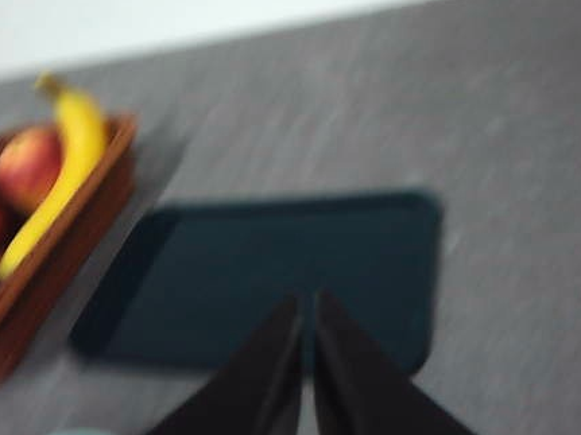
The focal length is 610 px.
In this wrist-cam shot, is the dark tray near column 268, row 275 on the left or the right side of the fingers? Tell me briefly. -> Left, that's it.
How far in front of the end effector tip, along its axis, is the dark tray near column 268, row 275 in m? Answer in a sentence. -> I'd say 0.284m.
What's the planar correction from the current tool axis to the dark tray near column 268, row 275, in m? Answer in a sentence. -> Go 0.027m left and 0.165m down.
